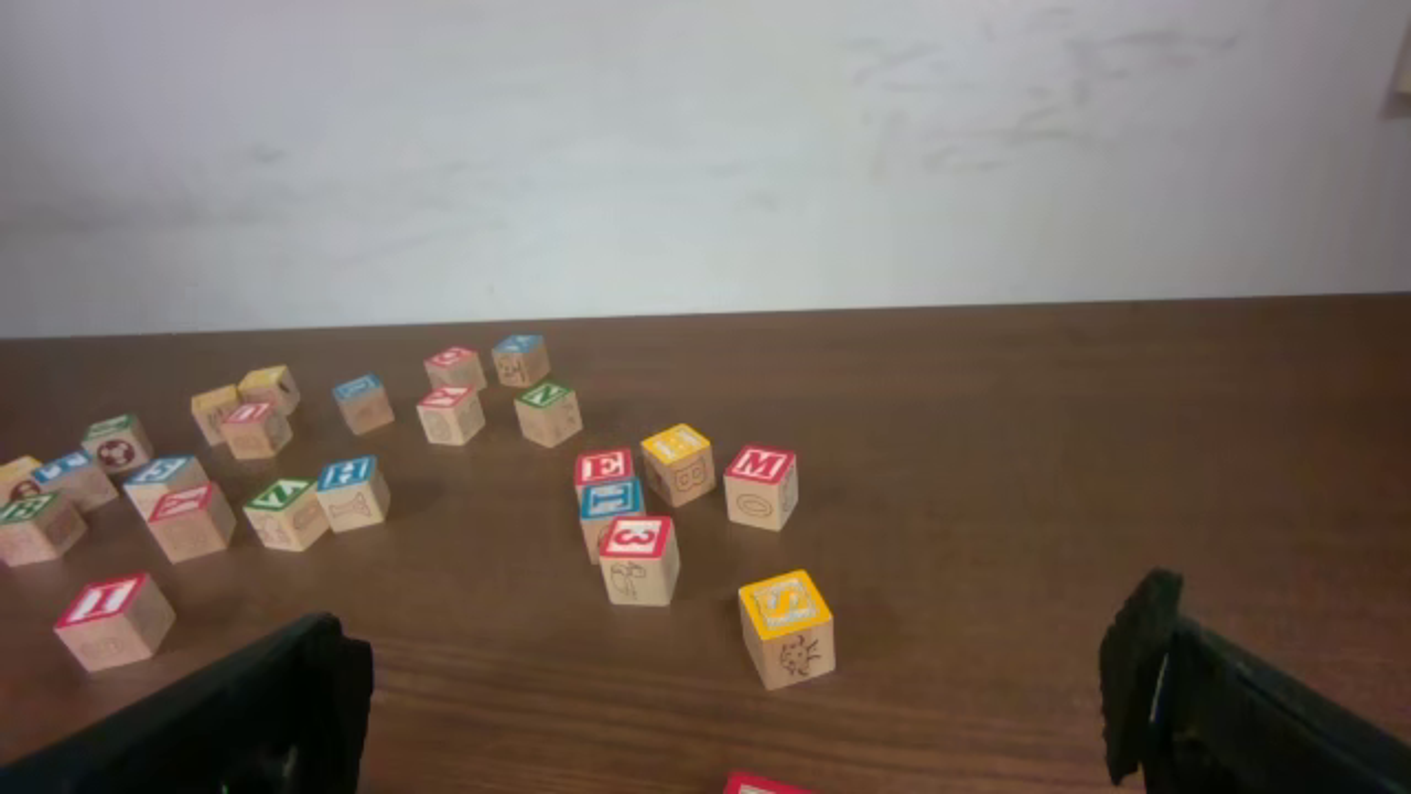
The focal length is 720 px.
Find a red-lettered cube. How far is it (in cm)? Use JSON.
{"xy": [192, 517], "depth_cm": 40.6}
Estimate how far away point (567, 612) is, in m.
0.34
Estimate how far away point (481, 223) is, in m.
0.64
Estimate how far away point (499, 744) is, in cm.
28.4
